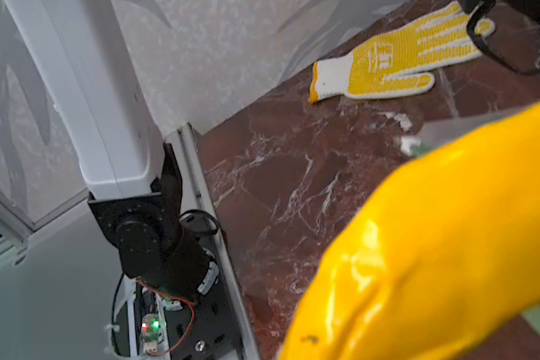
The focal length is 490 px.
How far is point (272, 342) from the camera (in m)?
0.44
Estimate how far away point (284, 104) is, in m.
0.68
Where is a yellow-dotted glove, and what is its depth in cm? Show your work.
Position in the image: (395, 61)
Endpoints: (312, 103), (467, 34)
Apparent size = √((467 − 312)² + (103 − 34)²) = 170 px
True size ≈ 20.2 cm
Distance = focal length × true size / apparent size = 490 × 20.2 / 170 = 58.2 cm
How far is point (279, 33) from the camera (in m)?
0.72
